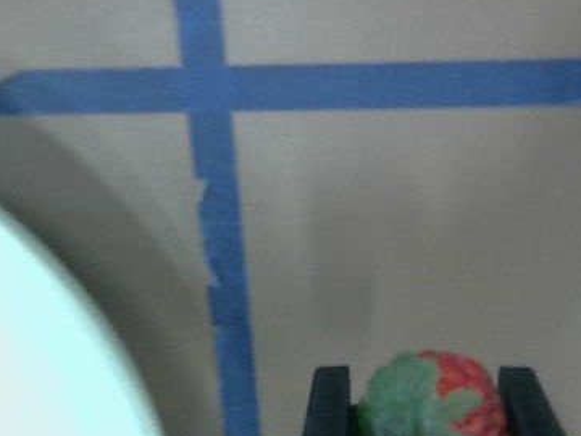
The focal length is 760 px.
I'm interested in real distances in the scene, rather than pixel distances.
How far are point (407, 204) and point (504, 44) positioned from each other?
0.130ft

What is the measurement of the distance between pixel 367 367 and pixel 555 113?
0.074 m

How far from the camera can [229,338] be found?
18.4 centimetres

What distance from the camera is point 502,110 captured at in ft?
0.512

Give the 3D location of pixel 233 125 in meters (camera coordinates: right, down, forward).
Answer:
(-0.012, -0.020, 0.166)

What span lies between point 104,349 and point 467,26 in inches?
4.00

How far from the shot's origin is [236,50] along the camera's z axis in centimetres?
16.0

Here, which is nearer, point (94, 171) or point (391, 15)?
point (391, 15)

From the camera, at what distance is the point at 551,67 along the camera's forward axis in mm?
152

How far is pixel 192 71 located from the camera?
16.3 cm

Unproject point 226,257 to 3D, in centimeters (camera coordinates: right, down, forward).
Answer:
(-1.4, 0.9, 17.7)

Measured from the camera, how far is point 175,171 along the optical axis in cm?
17.1

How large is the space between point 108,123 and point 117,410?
0.064 metres

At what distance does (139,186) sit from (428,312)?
72 millimetres

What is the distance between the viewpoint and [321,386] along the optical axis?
0.474 ft

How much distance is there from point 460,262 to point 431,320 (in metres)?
0.016

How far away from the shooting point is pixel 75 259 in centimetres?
18.2

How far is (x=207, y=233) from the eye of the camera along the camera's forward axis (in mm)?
175

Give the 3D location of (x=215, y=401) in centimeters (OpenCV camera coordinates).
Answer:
(-1.8, 4.6, 19.0)

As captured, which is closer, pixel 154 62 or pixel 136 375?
pixel 154 62
